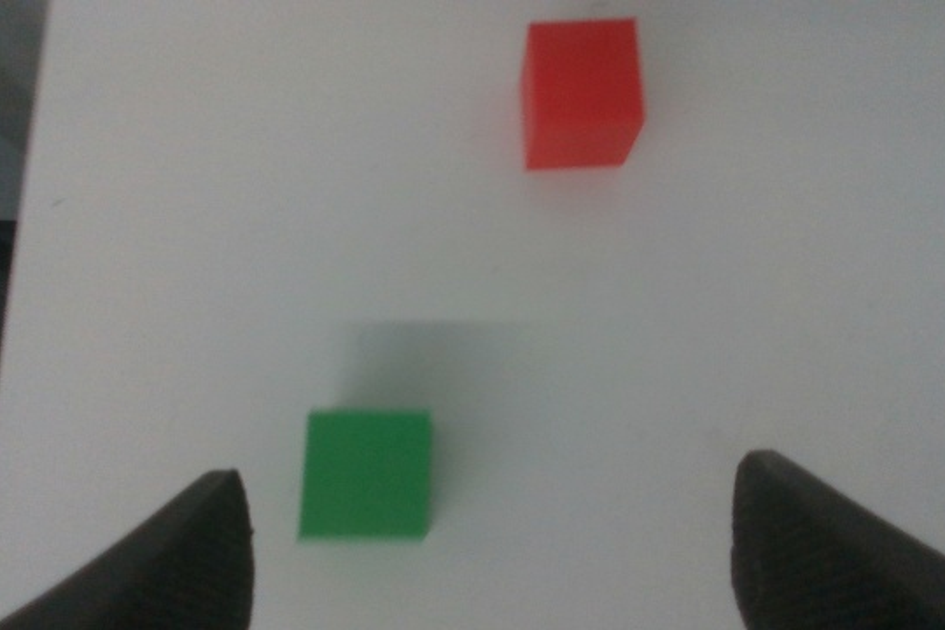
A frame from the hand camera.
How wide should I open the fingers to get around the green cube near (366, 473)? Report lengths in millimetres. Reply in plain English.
The real width of the green cube near (366, 473) is roughly 48mm.
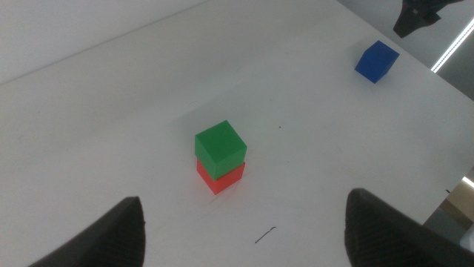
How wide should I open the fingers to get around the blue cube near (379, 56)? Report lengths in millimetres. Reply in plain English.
The real width of the blue cube near (379, 56) is roughly 56mm.
